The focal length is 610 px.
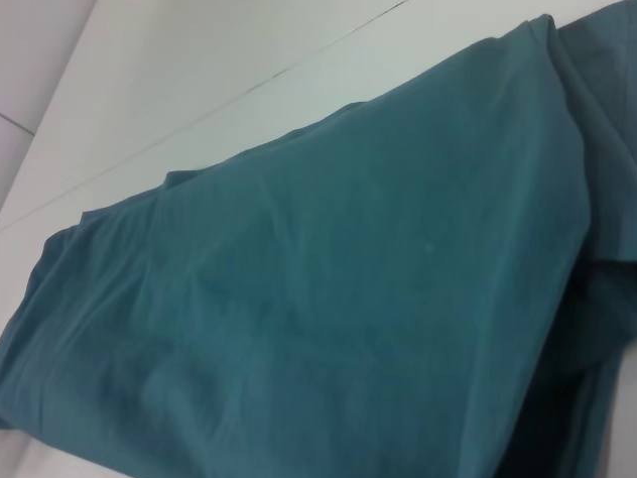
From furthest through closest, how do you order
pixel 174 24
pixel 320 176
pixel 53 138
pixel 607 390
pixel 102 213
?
pixel 53 138 → pixel 174 24 → pixel 102 213 → pixel 320 176 → pixel 607 390

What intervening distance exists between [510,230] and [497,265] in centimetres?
1.7

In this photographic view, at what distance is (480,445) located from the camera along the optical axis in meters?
0.221

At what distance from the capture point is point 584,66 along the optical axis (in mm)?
282

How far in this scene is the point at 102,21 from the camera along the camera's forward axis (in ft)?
3.313

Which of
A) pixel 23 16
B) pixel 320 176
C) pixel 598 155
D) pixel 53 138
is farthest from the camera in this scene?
pixel 23 16

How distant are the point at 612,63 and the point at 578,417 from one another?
157mm

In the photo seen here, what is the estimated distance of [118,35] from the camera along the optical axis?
2.963 feet

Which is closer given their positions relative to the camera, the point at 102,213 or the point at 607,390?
the point at 607,390

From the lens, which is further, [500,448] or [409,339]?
[409,339]

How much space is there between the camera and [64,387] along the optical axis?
0.448 m

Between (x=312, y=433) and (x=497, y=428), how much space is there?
0.295 ft

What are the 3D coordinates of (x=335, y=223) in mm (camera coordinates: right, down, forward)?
(9, -9, 337)

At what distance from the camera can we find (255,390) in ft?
1.060

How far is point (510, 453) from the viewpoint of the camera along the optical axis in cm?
21.7

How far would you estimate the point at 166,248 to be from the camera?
0.466 meters

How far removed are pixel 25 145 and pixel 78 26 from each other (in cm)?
24.8

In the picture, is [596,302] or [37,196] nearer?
[596,302]

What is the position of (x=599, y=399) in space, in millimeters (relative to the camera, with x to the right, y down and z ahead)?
(96, 55, 211)

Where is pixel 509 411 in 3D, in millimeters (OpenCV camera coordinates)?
(68, 62, 219)

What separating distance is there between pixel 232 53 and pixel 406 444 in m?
0.446

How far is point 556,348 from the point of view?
223mm

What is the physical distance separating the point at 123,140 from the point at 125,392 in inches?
14.29
